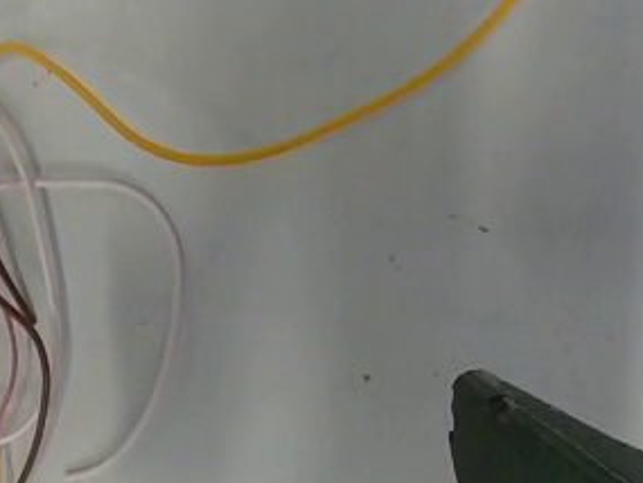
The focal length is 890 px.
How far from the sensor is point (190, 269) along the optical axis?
196 millimetres

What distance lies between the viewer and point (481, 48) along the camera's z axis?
0.589 ft

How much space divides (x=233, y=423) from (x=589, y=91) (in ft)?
0.328

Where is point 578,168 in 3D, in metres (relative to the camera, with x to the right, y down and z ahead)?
(0.048, -0.014, 0.177)

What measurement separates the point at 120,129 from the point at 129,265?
0.101 feet

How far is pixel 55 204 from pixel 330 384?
77 millimetres

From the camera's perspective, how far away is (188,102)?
0.637 feet

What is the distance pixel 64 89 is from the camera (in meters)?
0.201

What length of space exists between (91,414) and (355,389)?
64 millimetres

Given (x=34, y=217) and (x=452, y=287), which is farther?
(x=34, y=217)

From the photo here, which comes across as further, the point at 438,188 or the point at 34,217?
the point at 34,217

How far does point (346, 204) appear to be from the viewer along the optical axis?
0.187m

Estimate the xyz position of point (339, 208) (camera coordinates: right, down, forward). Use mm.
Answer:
(3, -7, 188)

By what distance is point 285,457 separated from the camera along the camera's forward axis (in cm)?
19.3

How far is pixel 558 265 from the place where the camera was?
0.178 meters

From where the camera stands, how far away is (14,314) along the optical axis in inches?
8.08

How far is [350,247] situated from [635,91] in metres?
0.061

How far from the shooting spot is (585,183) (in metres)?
0.177

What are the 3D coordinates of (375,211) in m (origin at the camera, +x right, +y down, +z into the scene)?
(0.011, -0.006, 0.186)

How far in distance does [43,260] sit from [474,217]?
0.099 metres
